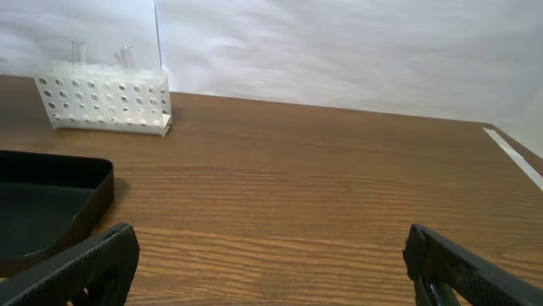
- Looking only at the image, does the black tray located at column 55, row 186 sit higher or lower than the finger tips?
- higher
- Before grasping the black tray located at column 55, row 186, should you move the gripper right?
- nope
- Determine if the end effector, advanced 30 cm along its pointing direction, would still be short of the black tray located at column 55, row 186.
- nope
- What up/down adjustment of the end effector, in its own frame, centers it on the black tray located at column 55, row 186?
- down by 11.9 cm
